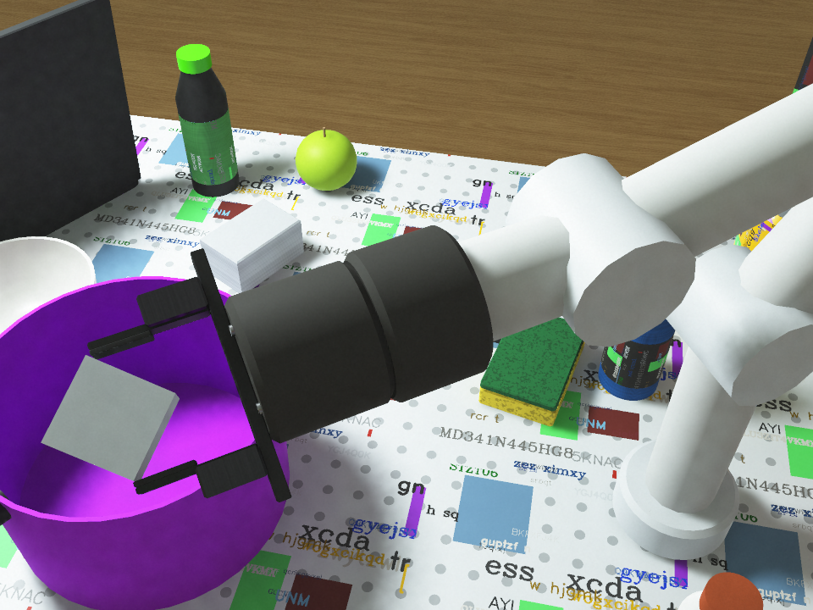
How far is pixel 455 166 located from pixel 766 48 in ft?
5.898

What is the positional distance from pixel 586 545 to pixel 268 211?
402mm

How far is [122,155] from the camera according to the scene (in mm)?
856

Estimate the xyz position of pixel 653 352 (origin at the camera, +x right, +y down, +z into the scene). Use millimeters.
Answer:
(185, 36, 669)

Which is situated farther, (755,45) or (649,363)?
(755,45)

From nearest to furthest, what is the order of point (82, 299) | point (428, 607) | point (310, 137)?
point (428, 607), point (82, 299), point (310, 137)

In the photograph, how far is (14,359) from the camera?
613 millimetres

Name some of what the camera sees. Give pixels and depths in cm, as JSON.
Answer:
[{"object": "pot", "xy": [51, 480], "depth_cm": 64.7}, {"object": "block", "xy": [253, 246], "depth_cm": 77.4}]

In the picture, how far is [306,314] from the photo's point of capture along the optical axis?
35.5 cm

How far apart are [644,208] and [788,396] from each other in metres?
0.392

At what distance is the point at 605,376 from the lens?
2.325 ft

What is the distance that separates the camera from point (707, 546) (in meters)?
0.599

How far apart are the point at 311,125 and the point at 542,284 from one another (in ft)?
5.885

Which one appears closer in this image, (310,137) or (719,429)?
(719,429)

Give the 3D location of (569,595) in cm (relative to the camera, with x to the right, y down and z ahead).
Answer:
(10.8, 19.2, 59.2)

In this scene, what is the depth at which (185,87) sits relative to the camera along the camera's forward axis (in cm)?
80.9

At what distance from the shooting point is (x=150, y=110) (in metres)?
2.148

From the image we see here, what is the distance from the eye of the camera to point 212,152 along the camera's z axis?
0.850 metres
